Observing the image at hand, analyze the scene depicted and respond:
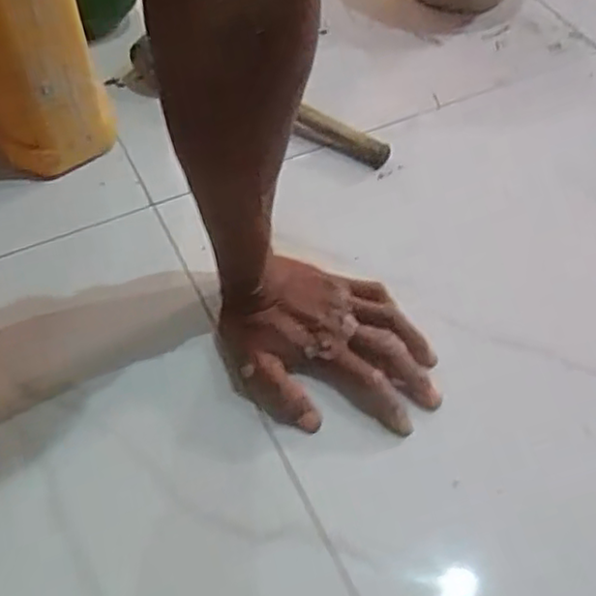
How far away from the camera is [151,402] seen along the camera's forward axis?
54.2 cm

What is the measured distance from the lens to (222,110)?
36.5cm

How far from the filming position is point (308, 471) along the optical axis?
0.512m

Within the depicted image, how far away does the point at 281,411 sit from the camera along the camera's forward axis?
1.727ft

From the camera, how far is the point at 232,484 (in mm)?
517

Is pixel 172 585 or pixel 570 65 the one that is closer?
pixel 172 585

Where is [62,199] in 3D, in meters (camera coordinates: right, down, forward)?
(-0.236, -0.100, 0.661)

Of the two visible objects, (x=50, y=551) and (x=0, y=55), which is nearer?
(x=50, y=551)

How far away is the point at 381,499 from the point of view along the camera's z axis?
508 mm

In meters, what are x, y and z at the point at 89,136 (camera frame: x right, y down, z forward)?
(-0.201, -0.156, 0.630)

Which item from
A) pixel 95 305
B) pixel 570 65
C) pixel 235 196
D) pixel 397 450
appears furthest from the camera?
pixel 570 65

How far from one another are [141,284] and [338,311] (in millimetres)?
182

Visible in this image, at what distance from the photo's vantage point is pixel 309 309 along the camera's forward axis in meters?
0.551

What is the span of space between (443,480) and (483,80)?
1.648 feet

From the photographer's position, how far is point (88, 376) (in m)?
0.549

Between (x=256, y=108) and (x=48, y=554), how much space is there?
34.2 centimetres

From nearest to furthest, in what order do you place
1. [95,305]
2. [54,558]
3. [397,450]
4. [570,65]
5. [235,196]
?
[235,196] → [54,558] → [397,450] → [95,305] → [570,65]

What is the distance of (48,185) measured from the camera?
2.162 ft

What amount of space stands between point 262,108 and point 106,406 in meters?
0.294

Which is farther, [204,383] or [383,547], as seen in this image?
[204,383]

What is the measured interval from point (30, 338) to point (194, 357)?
142mm

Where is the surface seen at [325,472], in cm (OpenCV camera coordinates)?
(2.1, 13.1, 51.1)

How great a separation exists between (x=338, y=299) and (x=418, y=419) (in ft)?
0.382
